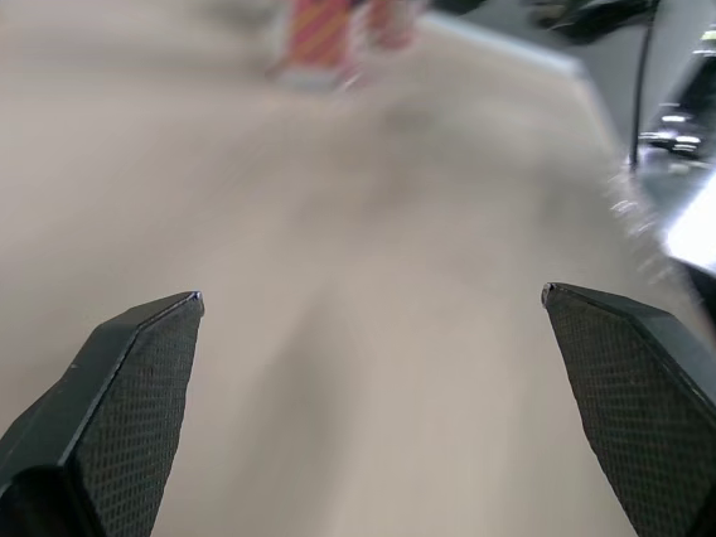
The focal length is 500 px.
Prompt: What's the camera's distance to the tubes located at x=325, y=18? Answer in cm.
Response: 34.2 cm

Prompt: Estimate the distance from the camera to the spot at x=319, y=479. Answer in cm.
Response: 14.4 cm

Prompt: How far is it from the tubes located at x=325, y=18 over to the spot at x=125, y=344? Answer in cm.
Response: 32.9 cm

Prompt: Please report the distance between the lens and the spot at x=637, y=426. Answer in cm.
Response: 7.3 cm

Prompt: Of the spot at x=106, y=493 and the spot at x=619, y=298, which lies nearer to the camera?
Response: the spot at x=106, y=493

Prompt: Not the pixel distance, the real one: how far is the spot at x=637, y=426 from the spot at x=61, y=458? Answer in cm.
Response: 7.7 cm

